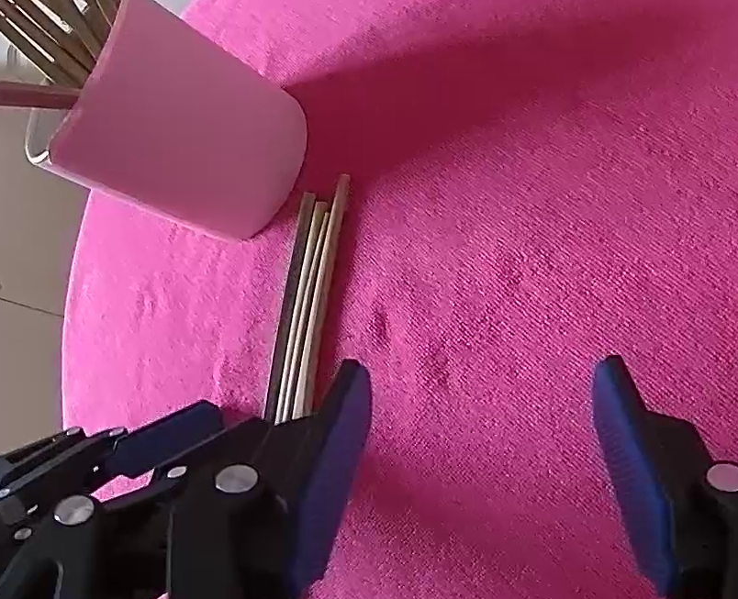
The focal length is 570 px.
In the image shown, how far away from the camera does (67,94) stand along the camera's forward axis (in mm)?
173

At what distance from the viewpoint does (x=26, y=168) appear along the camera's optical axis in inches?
42.38

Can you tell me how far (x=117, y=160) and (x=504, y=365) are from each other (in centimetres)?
15.9

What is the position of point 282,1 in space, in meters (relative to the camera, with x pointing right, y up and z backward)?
(-0.057, 0.171, -0.296)

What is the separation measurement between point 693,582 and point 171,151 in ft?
0.70

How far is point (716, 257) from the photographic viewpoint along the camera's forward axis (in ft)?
0.46

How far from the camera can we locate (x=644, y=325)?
0.15 metres

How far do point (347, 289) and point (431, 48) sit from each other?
106mm

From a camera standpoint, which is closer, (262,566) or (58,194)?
(262,566)

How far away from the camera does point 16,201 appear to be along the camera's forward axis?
3.484ft

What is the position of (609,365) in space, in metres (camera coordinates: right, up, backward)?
(0.049, -0.015, -0.109)

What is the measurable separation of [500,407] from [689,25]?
14.6 centimetres

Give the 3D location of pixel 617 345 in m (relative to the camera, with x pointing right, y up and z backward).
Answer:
(0.073, -0.015, -0.156)

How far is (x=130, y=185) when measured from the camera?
21.0 centimetres

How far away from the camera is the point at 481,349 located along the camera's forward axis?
0.18m

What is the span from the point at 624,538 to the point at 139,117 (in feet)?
0.70

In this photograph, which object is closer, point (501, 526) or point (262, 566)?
point (262, 566)

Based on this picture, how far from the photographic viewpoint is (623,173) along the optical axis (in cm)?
16.3

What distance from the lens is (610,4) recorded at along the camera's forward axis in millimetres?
174

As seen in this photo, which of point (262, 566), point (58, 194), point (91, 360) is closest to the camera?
point (262, 566)

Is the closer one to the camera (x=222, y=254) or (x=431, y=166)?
(x=431, y=166)

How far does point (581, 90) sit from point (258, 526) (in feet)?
0.56

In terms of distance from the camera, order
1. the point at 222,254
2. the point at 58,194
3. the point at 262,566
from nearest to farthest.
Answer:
the point at 262,566
the point at 222,254
the point at 58,194
